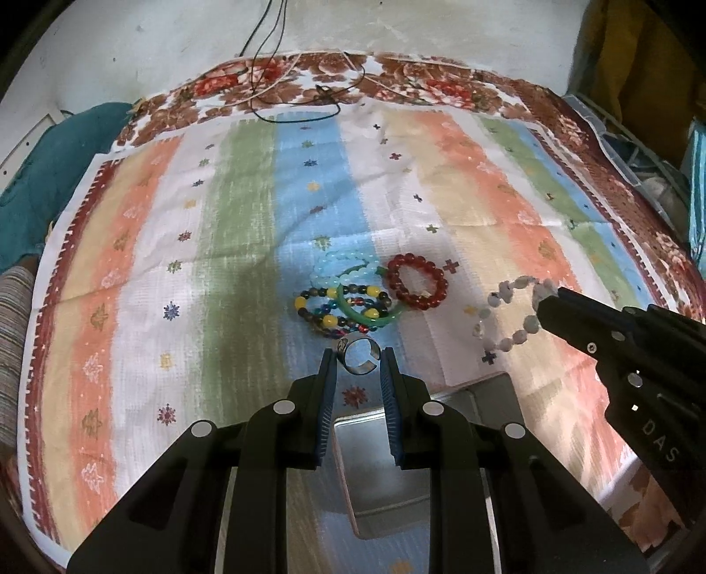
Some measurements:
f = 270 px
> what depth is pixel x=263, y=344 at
247 mm.
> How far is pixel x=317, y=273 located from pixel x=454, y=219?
200 mm.
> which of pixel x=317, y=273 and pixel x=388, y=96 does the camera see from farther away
Pixel x=388, y=96.
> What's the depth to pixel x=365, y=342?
132 mm.
